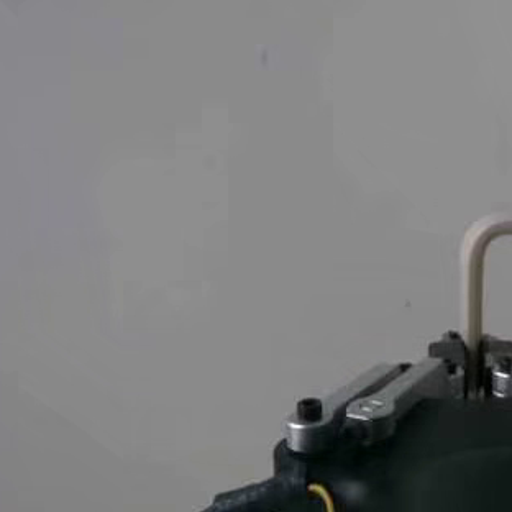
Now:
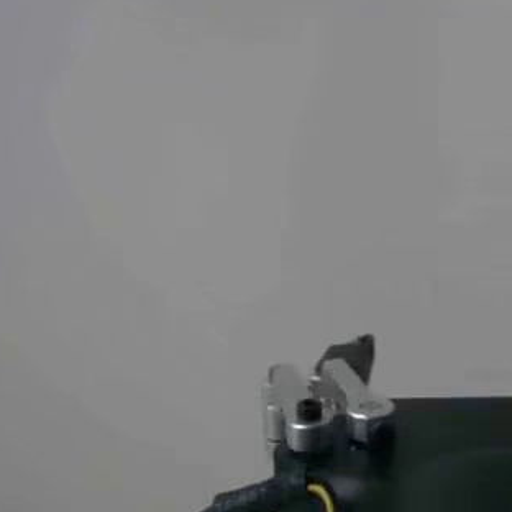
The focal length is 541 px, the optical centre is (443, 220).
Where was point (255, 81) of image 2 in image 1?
[177, 118]
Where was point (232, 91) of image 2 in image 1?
[155, 133]
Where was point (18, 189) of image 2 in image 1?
out of view
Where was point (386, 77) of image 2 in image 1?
[315, 88]
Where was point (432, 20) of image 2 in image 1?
[353, 15]
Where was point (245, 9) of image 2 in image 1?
[150, 42]
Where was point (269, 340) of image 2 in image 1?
[249, 386]
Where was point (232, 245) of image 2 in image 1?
[190, 295]
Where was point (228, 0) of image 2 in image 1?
[131, 36]
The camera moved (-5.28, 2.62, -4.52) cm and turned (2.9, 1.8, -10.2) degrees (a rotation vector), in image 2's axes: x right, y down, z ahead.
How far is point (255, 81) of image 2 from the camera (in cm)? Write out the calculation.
In image 1: (177, 118)
Lens distortion: small
With the camera's turn undone = (177, 118) rotated by (-2.9, -1.8, 10.2) degrees = (179, 98)
Parallax in x = 179 - 255 = -76 px
Pixels from centre = 179 - 443 = -264 px
Depth = (focal length * move right - pixels from centre * move ahead) / parallax = (541 * (-5.28) - (-264) * (-4.52)) / (-76) = (-2856.48 - 1193.28) / (-76) = -4049.76 / (-76) = 53.3 cm
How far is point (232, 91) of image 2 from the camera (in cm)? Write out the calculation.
In image 1: (155, 133)
Lens distortion: small
With the camera's turn undone = (155, 133) rotated by (-2.9, -1.8, 10.2) degrees = (154, 108)
Parallax in x = 154 - 232 = -78 px
Pixels from centre = 154 - 443 = -289 px
Depth = (focal length * move right - pixels from centre * move ahead) / parallax = (541 * (-5.28) - (-289) * (-4.52)) / (-78) = (-2856.48 - 1306.28) / (-78) = -4162.76 / (-78) = 53.4 cm
